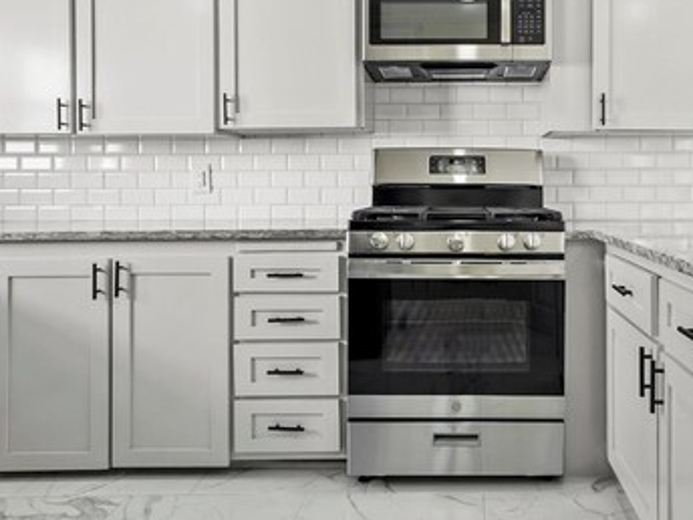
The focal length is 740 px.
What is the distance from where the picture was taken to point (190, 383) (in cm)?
278

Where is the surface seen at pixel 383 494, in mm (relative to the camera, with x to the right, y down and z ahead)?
(137, 785, 2580)

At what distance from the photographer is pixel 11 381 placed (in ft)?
9.33

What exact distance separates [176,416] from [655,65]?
220 centimetres

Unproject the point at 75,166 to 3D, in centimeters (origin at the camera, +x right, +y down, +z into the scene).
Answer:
(-114, -41, 338)

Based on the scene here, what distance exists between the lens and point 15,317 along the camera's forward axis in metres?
2.83

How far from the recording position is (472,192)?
9.98ft

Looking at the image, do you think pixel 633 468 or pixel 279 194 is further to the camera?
pixel 279 194

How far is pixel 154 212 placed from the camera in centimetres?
335

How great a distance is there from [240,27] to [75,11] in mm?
642

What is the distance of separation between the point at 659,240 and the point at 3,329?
7.36 feet

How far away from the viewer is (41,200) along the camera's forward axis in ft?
11.2

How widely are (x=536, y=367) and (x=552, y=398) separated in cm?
12

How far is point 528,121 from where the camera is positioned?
10.1ft

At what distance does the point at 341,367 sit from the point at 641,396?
1147mm

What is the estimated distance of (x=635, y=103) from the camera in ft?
8.88

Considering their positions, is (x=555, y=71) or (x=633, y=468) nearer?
(x=633, y=468)

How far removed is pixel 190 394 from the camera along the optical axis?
9.13 ft

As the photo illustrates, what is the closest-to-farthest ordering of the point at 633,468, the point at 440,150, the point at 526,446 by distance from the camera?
the point at 633,468 < the point at 526,446 < the point at 440,150

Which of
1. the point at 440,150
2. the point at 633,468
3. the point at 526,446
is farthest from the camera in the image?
the point at 440,150

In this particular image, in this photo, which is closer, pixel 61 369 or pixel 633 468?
pixel 633 468

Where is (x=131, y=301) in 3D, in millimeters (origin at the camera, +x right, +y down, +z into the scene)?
(-736, 136, 2776)

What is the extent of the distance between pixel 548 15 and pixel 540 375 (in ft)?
4.33
